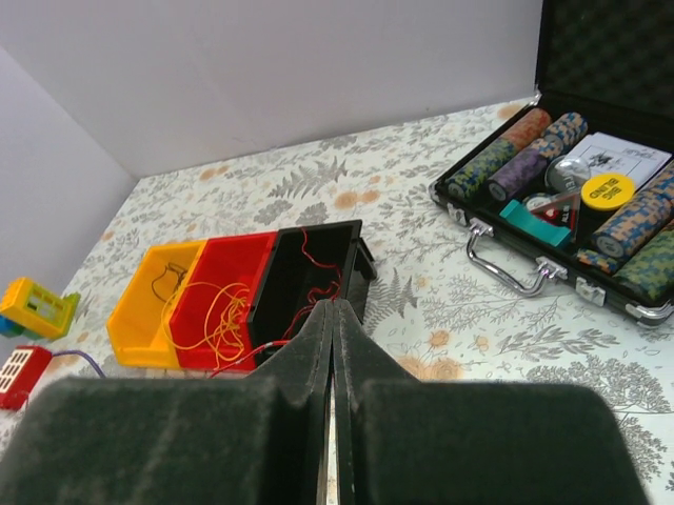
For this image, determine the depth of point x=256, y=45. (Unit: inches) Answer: About 26.5 inches
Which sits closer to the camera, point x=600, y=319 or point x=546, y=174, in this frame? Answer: Point x=600, y=319
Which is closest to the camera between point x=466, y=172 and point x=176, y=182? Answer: Point x=466, y=172
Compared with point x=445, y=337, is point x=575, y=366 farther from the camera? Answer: No
